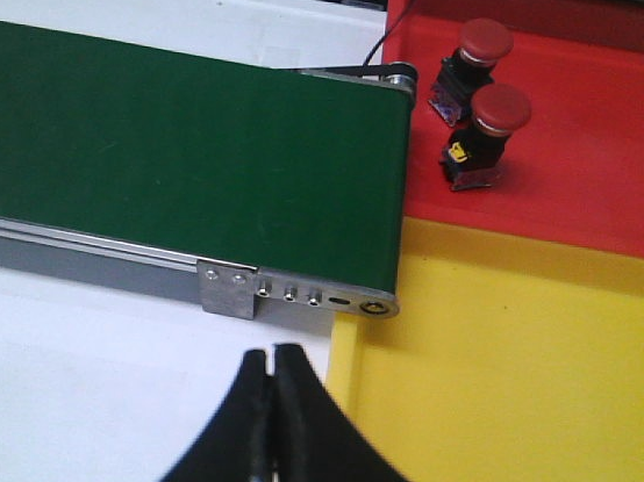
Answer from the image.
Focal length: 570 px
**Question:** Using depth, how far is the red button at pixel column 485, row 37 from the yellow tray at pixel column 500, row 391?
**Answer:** 0.241m

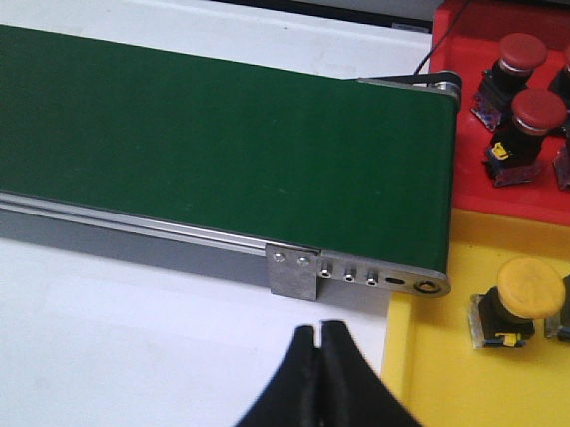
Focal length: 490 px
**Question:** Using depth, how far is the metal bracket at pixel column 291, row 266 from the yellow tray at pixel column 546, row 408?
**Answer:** 0.186m

